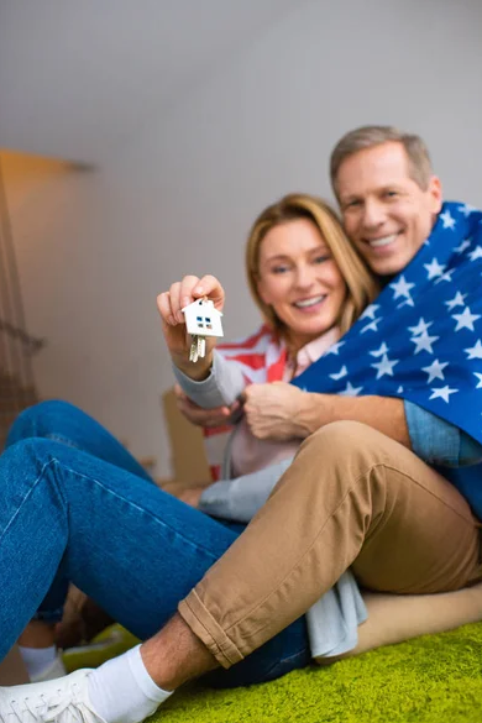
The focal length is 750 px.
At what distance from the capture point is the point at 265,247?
62.3 inches

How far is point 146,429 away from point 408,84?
8.62 ft

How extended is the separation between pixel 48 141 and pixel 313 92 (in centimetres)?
196

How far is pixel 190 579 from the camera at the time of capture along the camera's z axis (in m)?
1.01

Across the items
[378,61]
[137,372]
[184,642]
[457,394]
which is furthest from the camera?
[137,372]

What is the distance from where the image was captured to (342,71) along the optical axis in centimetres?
300

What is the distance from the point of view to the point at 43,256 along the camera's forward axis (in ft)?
18.0

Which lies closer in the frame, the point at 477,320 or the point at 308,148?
the point at 477,320

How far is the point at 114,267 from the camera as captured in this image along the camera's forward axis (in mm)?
4765

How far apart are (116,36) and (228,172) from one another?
2.66ft

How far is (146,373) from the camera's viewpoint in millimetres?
4512

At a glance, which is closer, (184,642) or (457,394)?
(184,642)

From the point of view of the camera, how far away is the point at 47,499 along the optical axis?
0.96m

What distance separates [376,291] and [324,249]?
14cm

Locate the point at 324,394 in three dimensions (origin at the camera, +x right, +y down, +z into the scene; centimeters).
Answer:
(14, 6, 129)

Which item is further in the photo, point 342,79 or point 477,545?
point 342,79

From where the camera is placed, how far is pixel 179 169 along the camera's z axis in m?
4.13

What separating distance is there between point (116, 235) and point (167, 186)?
64 centimetres

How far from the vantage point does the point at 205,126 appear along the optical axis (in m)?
3.93

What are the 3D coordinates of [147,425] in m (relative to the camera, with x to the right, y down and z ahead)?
(-0.57, 0.39, 4.53)

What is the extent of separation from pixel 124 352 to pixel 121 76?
1671mm

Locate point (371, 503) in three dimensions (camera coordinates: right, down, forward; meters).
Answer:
(0.17, 0.18, 0.95)

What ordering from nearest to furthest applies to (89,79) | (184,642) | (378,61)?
(184,642), (378,61), (89,79)
